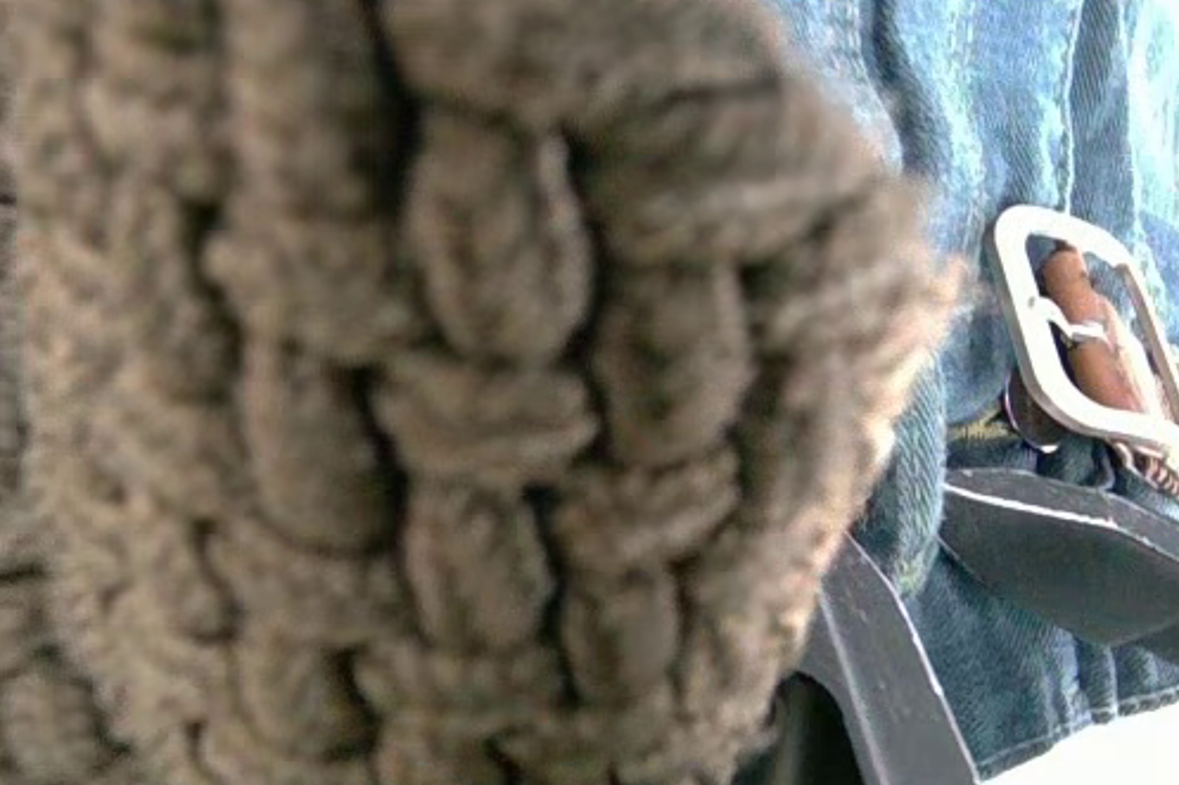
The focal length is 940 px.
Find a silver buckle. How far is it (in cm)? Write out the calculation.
Pixel: (1030, 309)
Edges: (1033, 207), (1129, 445)
Apparent size = √((1129 − 1033)² + (445 − 207)²) = 257 px
Actual size ≈ 4.4 cm
Distance = focal length × actual size / apparent size = 940 × 4.4 / 257 = 16.1 cm
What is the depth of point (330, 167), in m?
0.04
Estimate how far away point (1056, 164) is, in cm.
18.5
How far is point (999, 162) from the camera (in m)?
0.17
